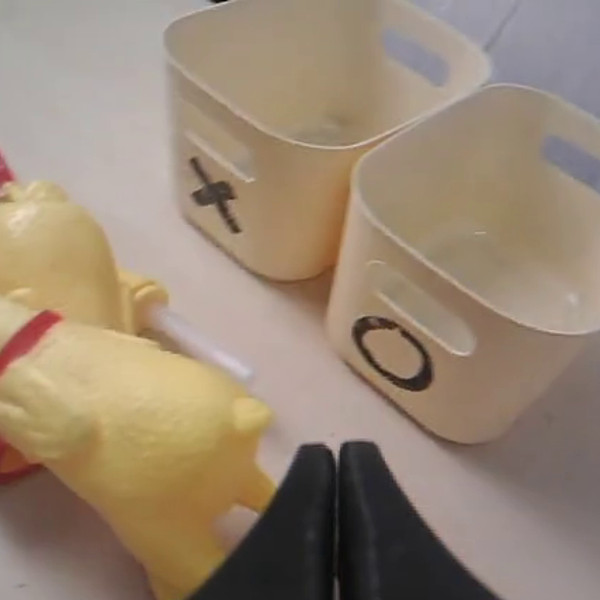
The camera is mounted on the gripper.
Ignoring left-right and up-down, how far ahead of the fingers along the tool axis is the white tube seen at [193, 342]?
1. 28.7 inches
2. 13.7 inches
2. 13.7 inches

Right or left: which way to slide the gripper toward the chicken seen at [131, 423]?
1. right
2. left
2. left

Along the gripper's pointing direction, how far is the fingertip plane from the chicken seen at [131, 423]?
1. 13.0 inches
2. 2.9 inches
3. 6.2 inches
3. 6.2 inches

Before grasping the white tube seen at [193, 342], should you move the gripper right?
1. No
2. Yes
1. No

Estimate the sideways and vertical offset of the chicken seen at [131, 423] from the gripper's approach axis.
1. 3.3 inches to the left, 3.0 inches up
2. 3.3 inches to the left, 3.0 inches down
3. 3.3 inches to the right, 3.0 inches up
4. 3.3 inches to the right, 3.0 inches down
2. 3.3 inches to the left, 3.0 inches down

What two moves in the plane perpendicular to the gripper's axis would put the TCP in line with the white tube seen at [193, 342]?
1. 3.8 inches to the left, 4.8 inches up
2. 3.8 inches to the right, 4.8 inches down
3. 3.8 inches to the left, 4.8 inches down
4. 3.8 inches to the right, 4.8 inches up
3. 3.8 inches to the left, 4.8 inches down

